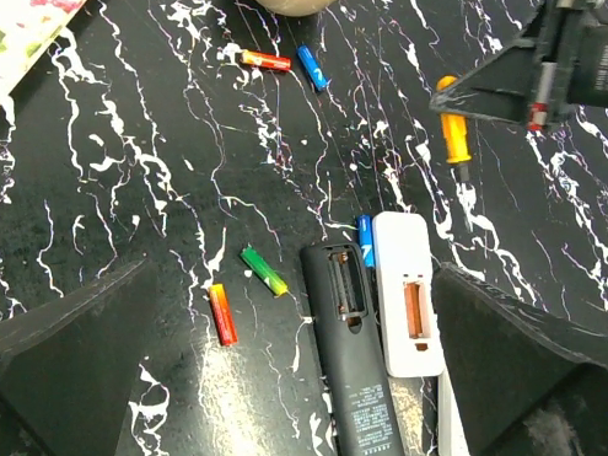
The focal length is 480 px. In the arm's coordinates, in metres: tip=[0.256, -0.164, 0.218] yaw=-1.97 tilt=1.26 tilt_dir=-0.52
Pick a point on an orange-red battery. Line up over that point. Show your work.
Orange-red battery: pixel (222, 314)
Spot straight below the gripper: (193, 338)
Gap right in the picture ≈ 0.018 m
Gap up in the picture ≈ 0.017 m
Picture right, in the arm's axes = (cos(yaw), sin(yaw)) = (cos(-1.97), sin(-1.97)) = (-0.389, -0.921)
Picture up, in the arm's axes = (-sin(yaw), cos(yaw)) = (0.921, -0.389)
Move = gap right × picture right + gap up × picture up = 0.018 × (-0.389, -0.921) + 0.017 × (0.921, -0.389) = (0.009, -0.023) m
Goal = tip + move = (0.256, -0.164) + (0.009, -0.023) = (0.265, -0.187) m
Length of the move = √(0.009² + (-0.023)²) = 0.025 m
Lined up before moving (within 0.02 m)? 0.025 ≥ 0.02, so no
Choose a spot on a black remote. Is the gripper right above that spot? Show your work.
Black remote: pixel (355, 382)
Spot straight below the gripper: (193, 338)
Gap right in the picture ≈ 0.116 m
Gap up in the picture ≈ -0.027 m
Picture right, in the arm's axes = (cos(yaw), sin(yaw)) = (cos(-1.97), sin(-1.97)) = (-0.389, -0.921)
Picture up, in the arm's axes = (-sin(yaw), cos(yaw)) = (0.921, -0.389)
Move = gap right × picture right + gap up × picture up = 0.116 × (-0.389, -0.921) + (-0.027) × (0.921, -0.389) = (-0.070, -0.096) m
Goal = tip + move = (0.256, -0.164) + (-0.070, -0.096) = (0.186, -0.260) m
Length of the move = √((-0.070)² + (-0.096)²) = 0.119 m
Lined up (within 0.02 m)? 0.119 ≥ 0.02, so no
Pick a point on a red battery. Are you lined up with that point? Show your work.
Red battery: pixel (267, 60)
Spot straight below the gripper: (193, 338)
Gap right in the picture ≈ 0.041 m
Gap up in the picture ≈ 0.235 m
Picture right, in the arm's axes = (cos(yaw), sin(yaw)) = (cos(-1.97), sin(-1.97)) = (-0.389, -0.921)
Picture up, in the arm's axes = (-sin(yaw), cos(yaw)) = (0.921, -0.389)
Move = gap right × picture right + gap up × picture up = 0.041 × (-0.389, -0.921) + 0.235 × (0.921, -0.389) = (0.200, -0.129) m
Goal = tip + move = (0.256, -0.164) + (0.200, -0.129) = (0.456, -0.293) m
Length of the move = √(0.200² + (-0.129)²) = 0.238 m
Lined up (within 0.02 m)? 0.238 ≥ 0.02, so no
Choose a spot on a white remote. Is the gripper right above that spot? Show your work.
White remote: pixel (408, 310)
Spot straight below the gripper: (193, 338)
Gap right in the picture ≈ 0.162 m
Gap up in the picture ≈ 0.027 m
Picture right, in the arm's axes = (cos(yaw), sin(yaw)) = (cos(-1.97), sin(-1.97)) = (-0.389, -0.921)
Picture up, in the arm's axes = (-sin(yaw), cos(yaw)) = (0.921, -0.389)
Move = gap right × picture right + gap up × picture up = 0.162 × (-0.389, -0.921) + 0.027 × (0.921, -0.389) = (-0.038, -0.160) m
Goal = tip + move = (0.256, -0.164) + (-0.038, -0.160) = (0.218, -0.324) m
Length of the move = √((-0.038)² + (-0.160)²) = 0.164 m
Lined up (within 0.02 m)? 0.164 ≥ 0.02, so no
